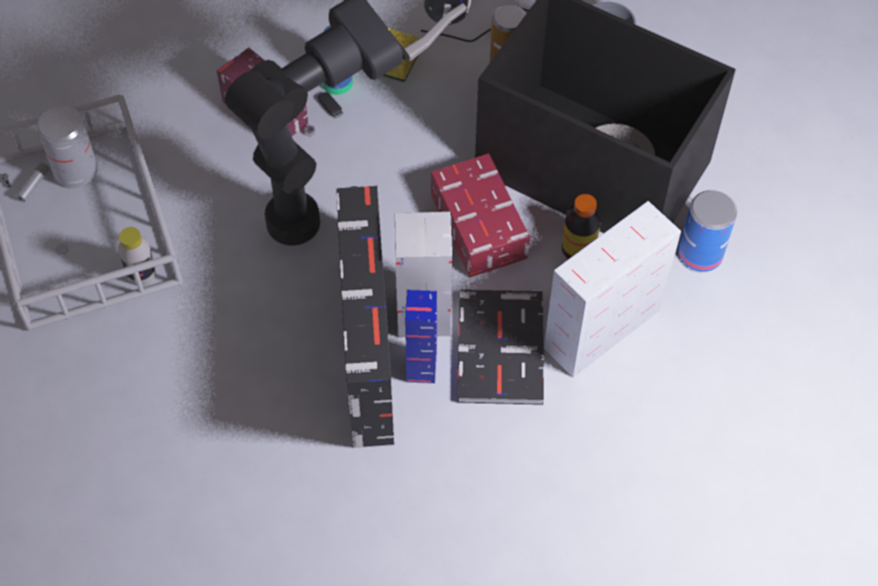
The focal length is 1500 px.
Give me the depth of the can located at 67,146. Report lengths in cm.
216 cm.
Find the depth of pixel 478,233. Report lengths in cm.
214 cm.
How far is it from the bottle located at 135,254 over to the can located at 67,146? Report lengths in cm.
20 cm.
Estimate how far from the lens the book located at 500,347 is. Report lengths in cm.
209 cm.
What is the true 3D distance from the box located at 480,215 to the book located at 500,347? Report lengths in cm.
20 cm.
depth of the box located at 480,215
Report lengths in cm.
215 cm.
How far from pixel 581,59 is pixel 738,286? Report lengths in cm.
41 cm.
